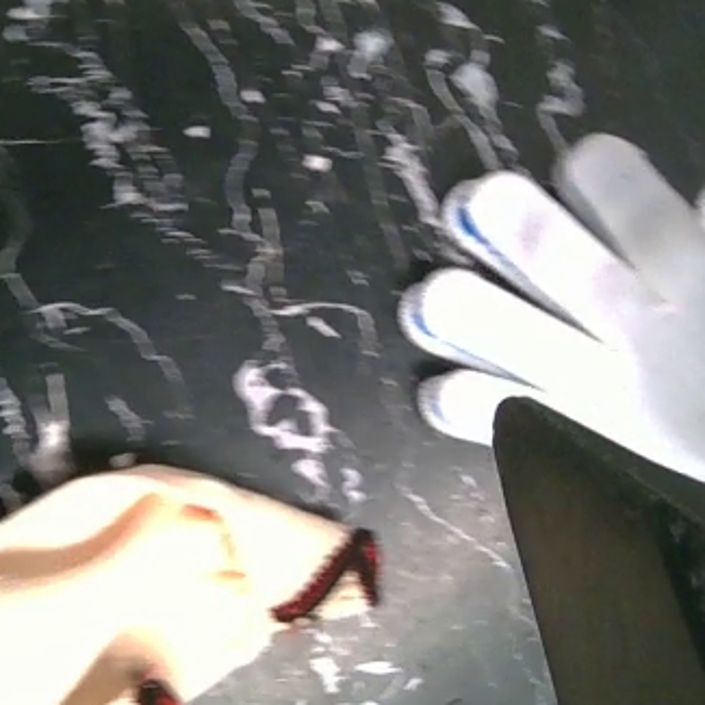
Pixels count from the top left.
[request] To hide the white glove seen at column 690, row 304, which half of the photo should you cover, the right or left?
[reply] Right.
[request] If each half of the frame held a separate inventory, which half's inventory, left or right, would contain the white glove seen at column 690, row 304?
[reply] Right.
